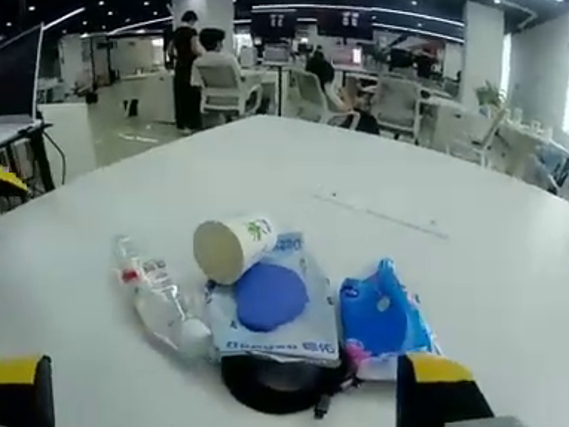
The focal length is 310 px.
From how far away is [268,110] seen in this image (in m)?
3.44

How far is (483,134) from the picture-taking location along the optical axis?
7.931 feet

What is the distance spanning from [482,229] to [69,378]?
0.68 metres

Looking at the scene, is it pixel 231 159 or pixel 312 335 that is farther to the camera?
pixel 231 159

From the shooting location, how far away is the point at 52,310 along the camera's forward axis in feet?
0.90

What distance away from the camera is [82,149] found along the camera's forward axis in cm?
180.6

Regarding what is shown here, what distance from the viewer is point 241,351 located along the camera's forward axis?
22.1 cm

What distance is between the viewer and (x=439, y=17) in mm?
4364

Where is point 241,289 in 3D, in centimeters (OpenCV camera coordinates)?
(-4.4, 7.9, 31.8)

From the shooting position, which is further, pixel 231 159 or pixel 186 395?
pixel 231 159

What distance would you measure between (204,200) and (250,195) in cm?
8.4

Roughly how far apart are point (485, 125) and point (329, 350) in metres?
2.97

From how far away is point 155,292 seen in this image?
26.6 centimetres

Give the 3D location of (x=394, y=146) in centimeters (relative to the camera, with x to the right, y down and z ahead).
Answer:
(36.1, -21.4, 95.9)

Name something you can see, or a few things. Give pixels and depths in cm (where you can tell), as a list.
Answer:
- paper cup (236, 247): 30.9 cm
- blue tissue packet (384, 317): 29.4 cm
- white table (514, 247)
- white-and-blue pack (277, 310): 29.4 cm
- clear plastic bottle (158, 301)

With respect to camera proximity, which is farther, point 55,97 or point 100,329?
point 55,97

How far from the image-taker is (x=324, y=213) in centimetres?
53.1

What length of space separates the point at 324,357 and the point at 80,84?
625.4 centimetres
